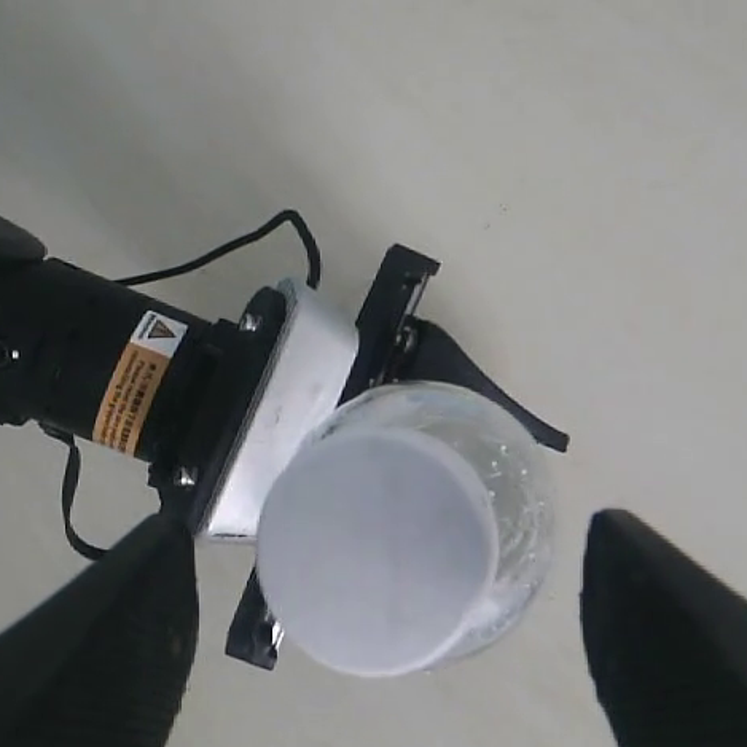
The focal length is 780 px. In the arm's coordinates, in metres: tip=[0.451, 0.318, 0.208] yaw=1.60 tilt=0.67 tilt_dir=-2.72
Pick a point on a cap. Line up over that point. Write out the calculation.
Cap: pixel (378, 551)
Spot straight below the gripper: (394, 575)
Error right in the image ≈ -0.001 m
Error up in the image ≈ 0.003 m
Image right, in the arm's axes = (cos(yaw), sin(yaw)) = (cos(1.60), sin(1.60)) = (-0.029, 1.000)
Image up, in the arm's axes = (-sin(yaw), cos(yaw)) = (-1.000, -0.029)
Move = error right · image right + error up · image up = -0.001 · (-0.029, 1.000) + 0.003 · (-1.000, -0.029) = (-0.003, -0.001) m
Goal = tip + move = (0.451, 0.318) + (-0.003, -0.001) = (0.448, 0.317) m
Distance to move = √((-0.003)² + (-0.001)²) = 0.003 m
Lined up before the move (within 0.02 m)? 0.003 < 0.02, so yes
